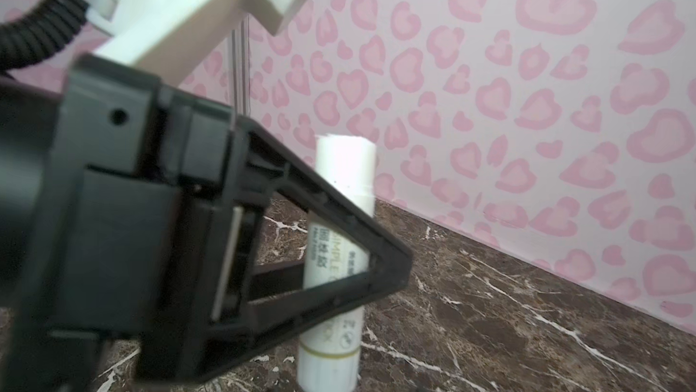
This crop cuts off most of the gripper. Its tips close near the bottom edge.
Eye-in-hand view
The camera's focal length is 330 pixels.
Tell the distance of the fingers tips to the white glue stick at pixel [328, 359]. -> The white glue stick at pixel [328, 359] is 1.0 in away.
